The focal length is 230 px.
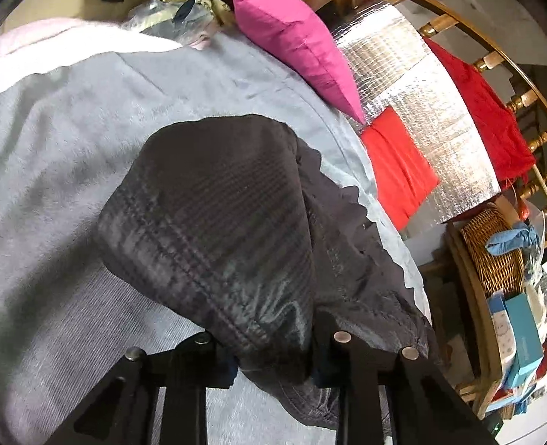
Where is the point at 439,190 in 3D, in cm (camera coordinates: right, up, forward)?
(75.3, 15.5, 83.3)

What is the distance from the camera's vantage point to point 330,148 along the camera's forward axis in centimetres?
48.5

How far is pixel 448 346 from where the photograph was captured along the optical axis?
0.663m

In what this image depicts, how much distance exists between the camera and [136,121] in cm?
16.6

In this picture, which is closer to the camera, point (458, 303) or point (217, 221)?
point (217, 221)

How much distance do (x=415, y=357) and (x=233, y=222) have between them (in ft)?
0.285

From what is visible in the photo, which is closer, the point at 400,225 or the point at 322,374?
the point at 322,374

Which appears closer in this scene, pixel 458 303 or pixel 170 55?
pixel 170 55

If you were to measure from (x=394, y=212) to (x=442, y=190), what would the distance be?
35.4 centimetres

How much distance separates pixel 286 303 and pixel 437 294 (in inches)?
51.39

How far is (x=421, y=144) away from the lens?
0.776 metres

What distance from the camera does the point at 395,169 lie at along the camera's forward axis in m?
0.742

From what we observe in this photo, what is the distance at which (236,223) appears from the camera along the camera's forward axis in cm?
8.7

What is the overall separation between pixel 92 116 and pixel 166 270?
0.584ft

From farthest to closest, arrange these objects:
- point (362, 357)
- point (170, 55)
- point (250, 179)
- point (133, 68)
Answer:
point (170, 55)
point (133, 68)
point (250, 179)
point (362, 357)

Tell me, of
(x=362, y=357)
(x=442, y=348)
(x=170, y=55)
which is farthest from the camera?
(x=442, y=348)

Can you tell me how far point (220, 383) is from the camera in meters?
0.070

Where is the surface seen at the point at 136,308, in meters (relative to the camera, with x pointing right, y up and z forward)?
(-0.082, -0.050, 0.112)

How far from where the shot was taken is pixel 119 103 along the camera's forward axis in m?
0.161

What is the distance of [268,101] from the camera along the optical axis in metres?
0.418

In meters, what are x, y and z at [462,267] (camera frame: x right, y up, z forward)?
(0.772, -0.167, 0.683)

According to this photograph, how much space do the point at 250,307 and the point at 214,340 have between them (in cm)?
2.2

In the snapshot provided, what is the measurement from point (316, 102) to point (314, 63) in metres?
0.099
